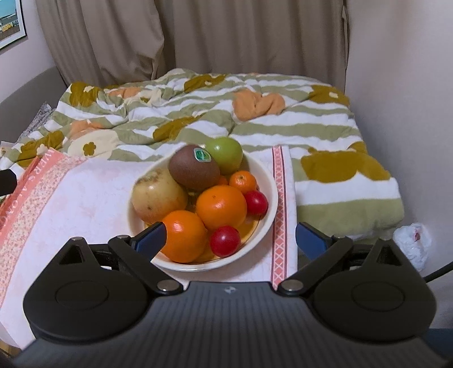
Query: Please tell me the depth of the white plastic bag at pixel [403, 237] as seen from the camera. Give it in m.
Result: 0.45 m or so.
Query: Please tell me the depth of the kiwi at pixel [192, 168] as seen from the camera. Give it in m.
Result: 0.24 m or so.
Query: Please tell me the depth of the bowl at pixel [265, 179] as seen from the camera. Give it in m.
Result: 0.28 m or so.
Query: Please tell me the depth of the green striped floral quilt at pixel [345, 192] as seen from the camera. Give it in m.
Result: 0.40 m or so.
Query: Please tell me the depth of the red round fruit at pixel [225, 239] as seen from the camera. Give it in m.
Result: 0.20 m or so.
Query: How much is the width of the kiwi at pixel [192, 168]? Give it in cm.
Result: Close to 6 cm.
